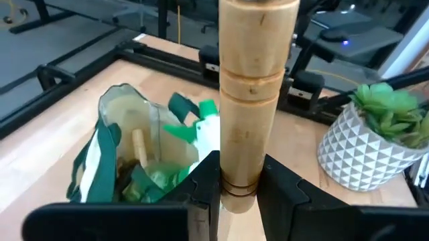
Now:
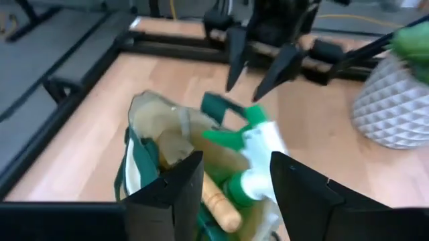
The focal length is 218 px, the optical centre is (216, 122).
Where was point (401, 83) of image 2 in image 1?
[357, 127]
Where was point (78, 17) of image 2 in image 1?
[89, 24]
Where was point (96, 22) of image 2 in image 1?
[105, 33]
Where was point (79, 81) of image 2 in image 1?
[73, 72]
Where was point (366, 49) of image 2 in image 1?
[337, 98]
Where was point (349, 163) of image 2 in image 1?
hidden
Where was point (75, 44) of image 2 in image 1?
[78, 48]
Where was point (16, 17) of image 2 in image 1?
[27, 12]
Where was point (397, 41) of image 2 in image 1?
[358, 93]
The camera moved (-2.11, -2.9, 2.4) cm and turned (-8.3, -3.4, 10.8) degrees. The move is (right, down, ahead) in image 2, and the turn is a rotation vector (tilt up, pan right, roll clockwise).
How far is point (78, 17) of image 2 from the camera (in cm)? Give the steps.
In image 1: (89, 24)
Lens distortion: small
Corrected for the turn = (89, 24) rotated by (8.3, 3.4, -10.8) degrees = (78, 14)
Parallax in y = 14 - 17 = -3 px, too small to triangulate
Depth ≈ 240.2 cm
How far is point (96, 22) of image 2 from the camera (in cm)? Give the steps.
In image 1: (105, 33)
Lens distortion: small
Corrected for the turn = (105, 33) rotated by (8.3, 3.4, -10.8) degrees = (96, 20)
Parallax in y = 20 - 22 = -2 px, too small to triangulate
Depth ≈ 233.3 cm
